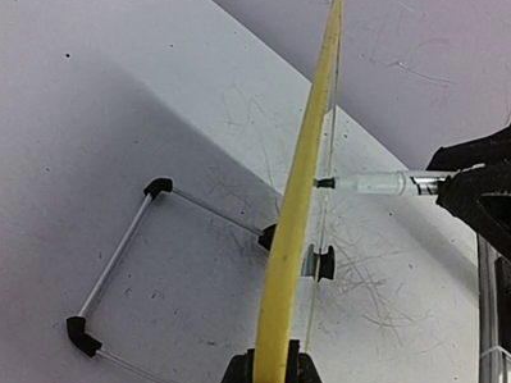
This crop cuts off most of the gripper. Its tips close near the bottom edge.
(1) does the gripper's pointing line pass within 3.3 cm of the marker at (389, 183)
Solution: no
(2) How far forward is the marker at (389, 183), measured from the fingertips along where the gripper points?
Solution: About 0.079 m along the axis.
